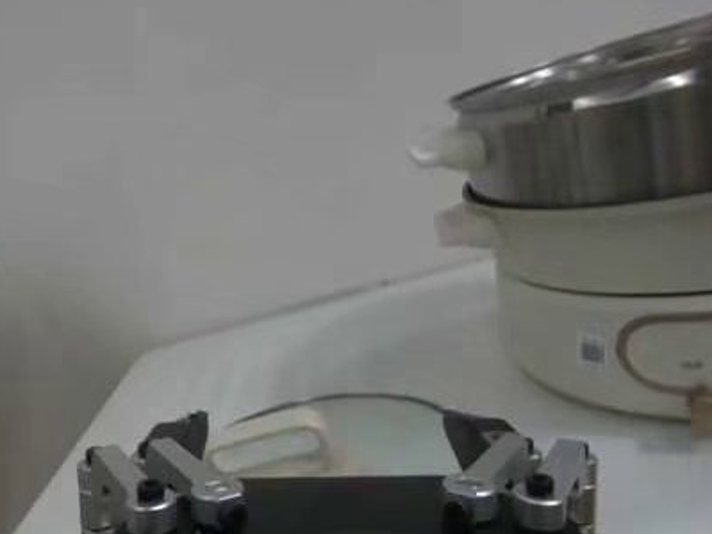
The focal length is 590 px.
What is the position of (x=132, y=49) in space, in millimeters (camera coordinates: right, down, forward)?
(-268, -261, 686)

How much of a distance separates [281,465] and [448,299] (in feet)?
1.151

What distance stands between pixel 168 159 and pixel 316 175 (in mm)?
188

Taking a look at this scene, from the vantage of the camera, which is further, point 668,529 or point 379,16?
point 379,16

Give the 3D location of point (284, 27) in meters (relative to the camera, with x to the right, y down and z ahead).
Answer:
(-0.085, -0.281, 0.691)

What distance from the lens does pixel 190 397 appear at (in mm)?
599

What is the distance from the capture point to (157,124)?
2.331ft

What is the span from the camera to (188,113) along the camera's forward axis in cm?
71.0

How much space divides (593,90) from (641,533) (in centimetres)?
23.3

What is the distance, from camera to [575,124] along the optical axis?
34.2 centimetres

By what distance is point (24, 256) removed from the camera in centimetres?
74.5

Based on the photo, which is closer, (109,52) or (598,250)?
(598,250)

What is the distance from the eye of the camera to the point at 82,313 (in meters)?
0.771

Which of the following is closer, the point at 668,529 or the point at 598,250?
the point at 668,529

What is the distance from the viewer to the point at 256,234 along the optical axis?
2.478 feet

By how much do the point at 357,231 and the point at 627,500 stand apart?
486 millimetres

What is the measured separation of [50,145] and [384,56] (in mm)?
429

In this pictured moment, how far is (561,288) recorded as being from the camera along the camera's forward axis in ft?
1.288

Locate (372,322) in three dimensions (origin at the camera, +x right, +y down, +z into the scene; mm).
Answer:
(16, 63, 669)

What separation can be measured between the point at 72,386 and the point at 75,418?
5.2cm

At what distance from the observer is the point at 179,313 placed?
0.777 metres

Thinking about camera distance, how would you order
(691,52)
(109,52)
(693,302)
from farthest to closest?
(109,52), (693,302), (691,52)

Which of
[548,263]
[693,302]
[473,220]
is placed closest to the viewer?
[693,302]
